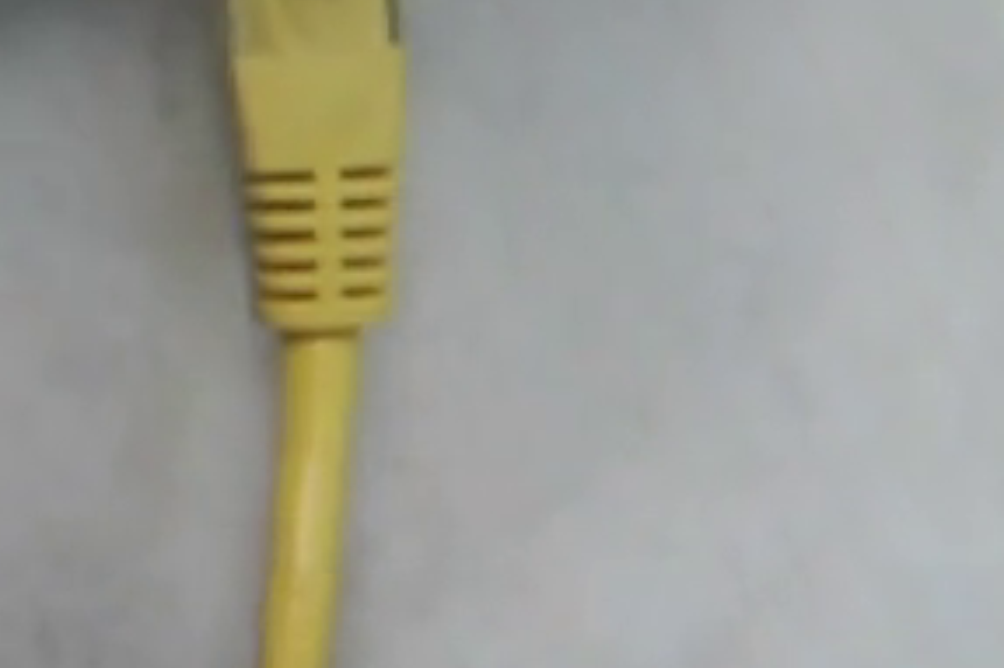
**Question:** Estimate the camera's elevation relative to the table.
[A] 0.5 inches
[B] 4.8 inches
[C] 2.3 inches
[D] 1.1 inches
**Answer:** B

